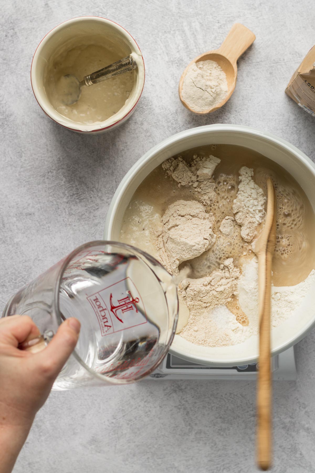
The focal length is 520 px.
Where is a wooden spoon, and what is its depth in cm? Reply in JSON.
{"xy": [264, 329], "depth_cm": 50.4}
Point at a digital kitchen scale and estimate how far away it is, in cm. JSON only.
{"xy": [225, 373], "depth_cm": 58.0}
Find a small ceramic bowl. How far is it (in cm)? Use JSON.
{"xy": [80, 35], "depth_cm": 54.9}
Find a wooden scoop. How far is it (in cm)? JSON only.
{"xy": [224, 61], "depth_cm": 58.2}
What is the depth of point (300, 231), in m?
0.566
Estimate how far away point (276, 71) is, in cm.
59.5
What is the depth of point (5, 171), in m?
0.590
